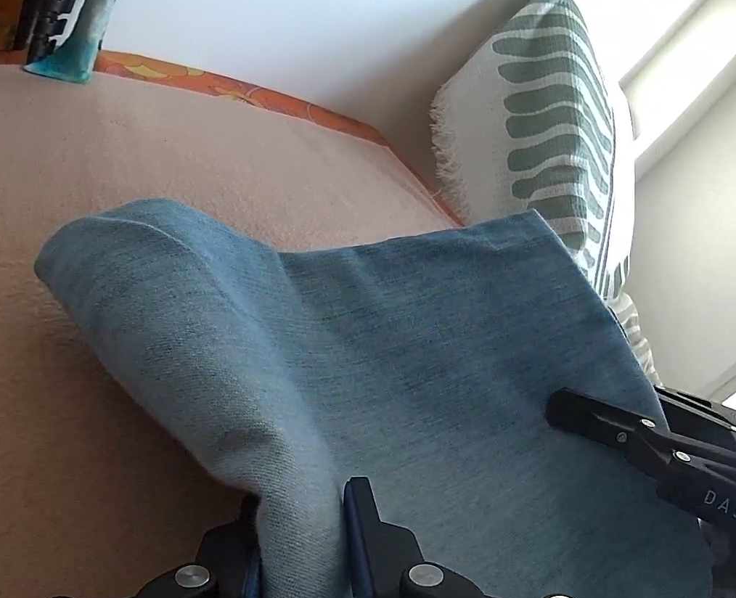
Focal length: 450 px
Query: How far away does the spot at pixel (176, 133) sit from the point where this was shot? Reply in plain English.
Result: Looks like 293 mm.
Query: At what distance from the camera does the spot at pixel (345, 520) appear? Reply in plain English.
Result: 97 mm from the camera.
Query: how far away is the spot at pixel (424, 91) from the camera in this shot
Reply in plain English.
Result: Estimated at 668 mm.
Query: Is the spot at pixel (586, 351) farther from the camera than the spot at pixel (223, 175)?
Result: nope
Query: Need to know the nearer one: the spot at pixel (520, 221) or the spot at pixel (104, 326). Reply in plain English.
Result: The spot at pixel (104, 326) is closer.
